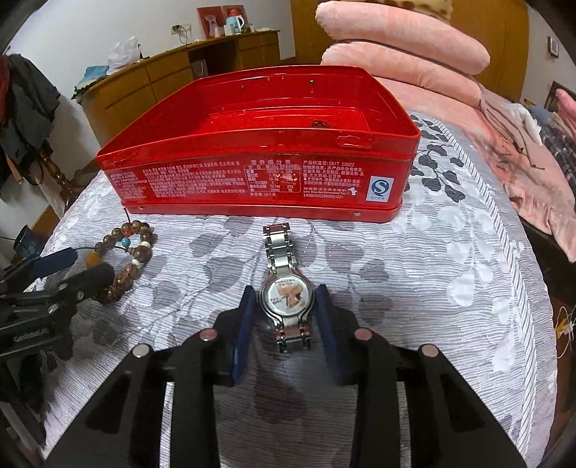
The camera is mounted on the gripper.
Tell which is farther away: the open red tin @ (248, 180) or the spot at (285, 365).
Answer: Comparing how far the open red tin @ (248, 180) and the spot at (285, 365) are from the camera, the farther is the open red tin @ (248, 180).
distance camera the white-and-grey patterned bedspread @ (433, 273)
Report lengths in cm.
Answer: The white-and-grey patterned bedspread @ (433, 273) has a depth from the camera of 12.3 centimetres.
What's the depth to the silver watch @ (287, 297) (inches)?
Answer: In camera coordinates, the silver watch @ (287, 297) has a depth of 4.6 inches.
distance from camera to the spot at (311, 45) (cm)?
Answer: The spot at (311, 45) has a depth from the camera of 271.4 centimetres.
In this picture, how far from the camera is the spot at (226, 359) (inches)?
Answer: The distance from the camera to the spot at (226, 359) is 2.6 inches.
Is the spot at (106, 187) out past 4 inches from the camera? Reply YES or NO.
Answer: YES
